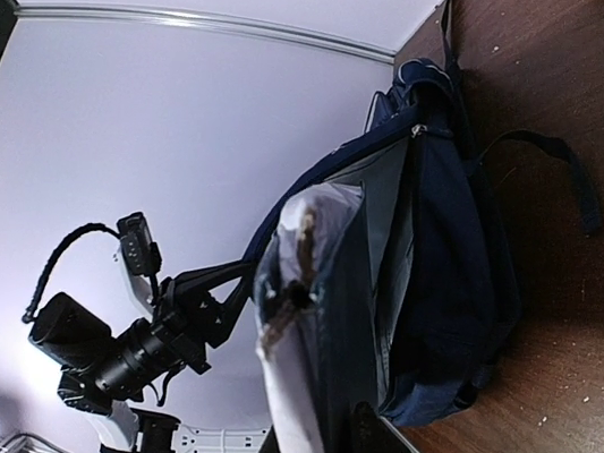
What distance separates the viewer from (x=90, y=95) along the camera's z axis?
708 millimetres

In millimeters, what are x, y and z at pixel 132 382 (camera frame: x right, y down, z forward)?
(-166, 151, 329)

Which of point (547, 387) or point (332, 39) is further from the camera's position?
point (332, 39)

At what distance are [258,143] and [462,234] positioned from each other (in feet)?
1.738

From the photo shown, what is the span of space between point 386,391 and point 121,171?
0.645 meters

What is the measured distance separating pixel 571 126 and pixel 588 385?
0.221m

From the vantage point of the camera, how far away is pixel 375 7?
0.646 m

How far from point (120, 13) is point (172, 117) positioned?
0.992 ft

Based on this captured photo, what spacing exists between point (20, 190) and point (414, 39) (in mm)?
870

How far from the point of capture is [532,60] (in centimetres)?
33.0

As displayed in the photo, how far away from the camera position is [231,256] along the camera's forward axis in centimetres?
73.3

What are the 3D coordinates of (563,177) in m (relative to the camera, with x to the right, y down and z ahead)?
(0.231, -0.042, 0.284)

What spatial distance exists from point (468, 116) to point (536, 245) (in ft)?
0.716

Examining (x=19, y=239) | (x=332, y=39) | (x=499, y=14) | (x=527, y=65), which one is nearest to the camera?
(x=527, y=65)

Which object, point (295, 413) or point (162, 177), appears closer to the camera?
point (295, 413)

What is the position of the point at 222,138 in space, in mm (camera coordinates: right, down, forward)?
(-160, -175, 750)

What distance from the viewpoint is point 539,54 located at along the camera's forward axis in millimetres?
317

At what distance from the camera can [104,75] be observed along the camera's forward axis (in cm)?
71.7

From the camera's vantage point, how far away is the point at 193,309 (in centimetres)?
33.2

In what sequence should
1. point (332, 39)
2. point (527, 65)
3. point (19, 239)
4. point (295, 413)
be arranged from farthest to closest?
point (332, 39) > point (19, 239) > point (527, 65) > point (295, 413)

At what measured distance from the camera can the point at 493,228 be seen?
0.347 metres

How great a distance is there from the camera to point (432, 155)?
351mm

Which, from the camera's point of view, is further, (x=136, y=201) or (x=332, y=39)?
(x=332, y=39)
